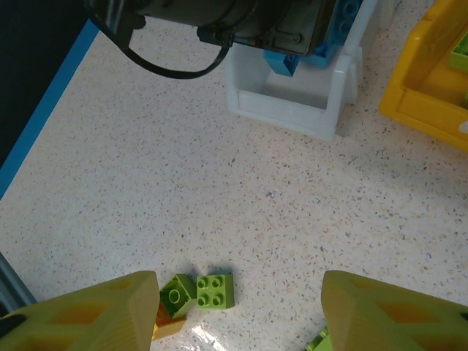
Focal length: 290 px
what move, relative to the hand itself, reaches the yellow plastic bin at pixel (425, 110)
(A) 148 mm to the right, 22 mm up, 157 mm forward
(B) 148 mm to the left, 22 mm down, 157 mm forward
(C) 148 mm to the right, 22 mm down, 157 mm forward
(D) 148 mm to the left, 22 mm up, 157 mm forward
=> A
